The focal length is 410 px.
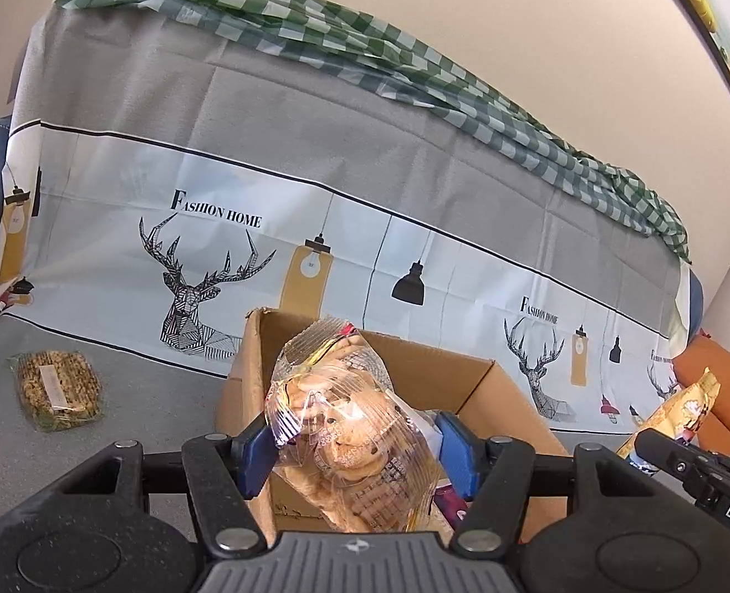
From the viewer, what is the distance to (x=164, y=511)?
250mm

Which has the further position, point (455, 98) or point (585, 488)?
point (455, 98)

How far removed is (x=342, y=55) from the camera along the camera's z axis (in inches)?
20.11

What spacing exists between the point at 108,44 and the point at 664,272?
1381mm

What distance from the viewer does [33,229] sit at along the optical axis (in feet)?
1.34

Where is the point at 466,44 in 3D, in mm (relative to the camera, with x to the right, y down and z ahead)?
(205, -510, 702)

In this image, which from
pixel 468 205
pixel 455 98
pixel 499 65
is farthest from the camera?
pixel 499 65

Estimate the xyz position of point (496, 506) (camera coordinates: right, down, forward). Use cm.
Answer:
(2.5, 3.9, 6.8)

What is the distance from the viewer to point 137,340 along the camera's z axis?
1.355 feet

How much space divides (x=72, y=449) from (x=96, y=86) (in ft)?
1.46

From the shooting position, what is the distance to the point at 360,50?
51.4 centimetres

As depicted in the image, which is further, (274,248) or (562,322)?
(562,322)

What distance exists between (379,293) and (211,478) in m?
0.56

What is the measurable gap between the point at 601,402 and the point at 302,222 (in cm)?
74.2

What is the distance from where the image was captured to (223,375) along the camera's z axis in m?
0.43

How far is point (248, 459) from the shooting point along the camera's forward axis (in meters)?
0.10

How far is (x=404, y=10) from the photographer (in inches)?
25.29

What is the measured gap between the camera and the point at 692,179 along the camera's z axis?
1.05m

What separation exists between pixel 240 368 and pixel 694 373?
1.33 meters

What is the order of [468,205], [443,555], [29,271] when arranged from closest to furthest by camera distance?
[443,555], [29,271], [468,205]

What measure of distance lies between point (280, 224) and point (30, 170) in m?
0.34

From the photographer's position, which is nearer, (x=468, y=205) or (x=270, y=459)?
(x=270, y=459)

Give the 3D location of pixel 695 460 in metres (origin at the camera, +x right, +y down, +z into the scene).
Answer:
(0.174, 0.082, 0.151)
